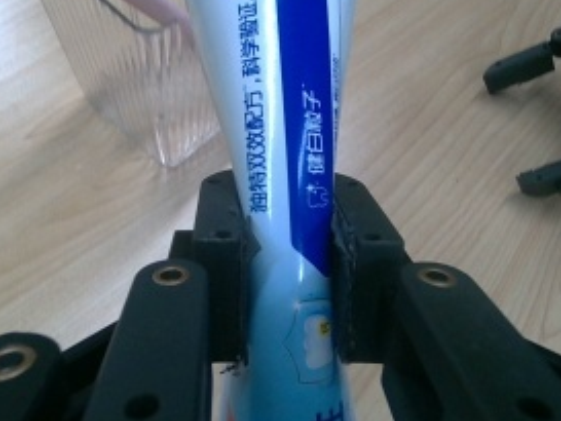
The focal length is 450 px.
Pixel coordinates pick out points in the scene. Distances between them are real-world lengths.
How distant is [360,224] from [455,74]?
0.284 meters

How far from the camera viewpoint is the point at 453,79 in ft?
1.072

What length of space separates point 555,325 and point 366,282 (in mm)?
223

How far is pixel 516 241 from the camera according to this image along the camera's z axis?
0.273m

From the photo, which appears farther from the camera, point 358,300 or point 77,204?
point 77,204

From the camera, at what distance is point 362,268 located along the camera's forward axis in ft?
0.265

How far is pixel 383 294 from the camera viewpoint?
0.083 m

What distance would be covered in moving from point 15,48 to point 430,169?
28.2cm

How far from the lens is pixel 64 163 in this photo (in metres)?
0.251

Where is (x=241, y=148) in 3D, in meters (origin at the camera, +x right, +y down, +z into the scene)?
(-0.008, -0.012, 0.090)

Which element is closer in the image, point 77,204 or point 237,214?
point 237,214

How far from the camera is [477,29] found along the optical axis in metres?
0.355

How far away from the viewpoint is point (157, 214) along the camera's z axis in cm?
24.6

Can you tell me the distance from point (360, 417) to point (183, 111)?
0.174 m

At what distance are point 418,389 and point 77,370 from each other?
5.4 centimetres

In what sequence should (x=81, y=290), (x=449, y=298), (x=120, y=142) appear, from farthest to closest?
(x=120, y=142) > (x=81, y=290) > (x=449, y=298)

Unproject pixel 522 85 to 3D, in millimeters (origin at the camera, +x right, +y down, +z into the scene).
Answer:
(174, -90, 334)

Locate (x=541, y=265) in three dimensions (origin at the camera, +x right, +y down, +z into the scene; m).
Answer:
(0.151, 0.032, 0.268)

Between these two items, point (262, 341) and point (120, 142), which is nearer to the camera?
point (262, 341)

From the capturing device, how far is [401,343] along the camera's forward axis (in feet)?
0.254

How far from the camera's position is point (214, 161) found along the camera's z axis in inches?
10.53

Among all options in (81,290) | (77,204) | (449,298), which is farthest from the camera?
(77,204)
